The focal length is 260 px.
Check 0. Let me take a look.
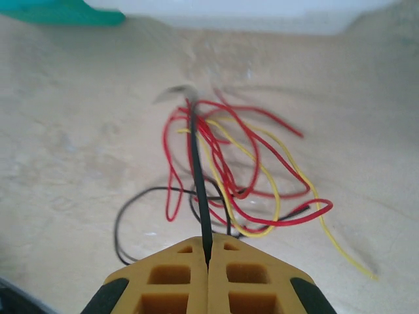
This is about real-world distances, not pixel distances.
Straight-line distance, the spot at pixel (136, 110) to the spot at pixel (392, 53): 270 mm.
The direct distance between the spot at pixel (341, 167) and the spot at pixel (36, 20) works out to 434 mm.
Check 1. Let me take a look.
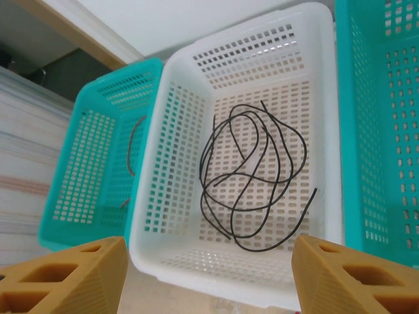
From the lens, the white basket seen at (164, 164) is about 406 mm away.
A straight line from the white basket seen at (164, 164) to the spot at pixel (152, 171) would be 26 mm long.
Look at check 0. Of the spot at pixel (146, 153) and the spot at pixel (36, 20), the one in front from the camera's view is the spot at pixel (146, 153).
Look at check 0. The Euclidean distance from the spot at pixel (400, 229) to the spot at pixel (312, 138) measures 102 mm.
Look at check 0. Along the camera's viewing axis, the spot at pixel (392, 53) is 223 mm out.
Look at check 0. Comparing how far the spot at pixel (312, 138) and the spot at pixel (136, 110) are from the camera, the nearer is the spot at pixel (312, 138).
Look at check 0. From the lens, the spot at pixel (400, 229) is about 210 mm away.
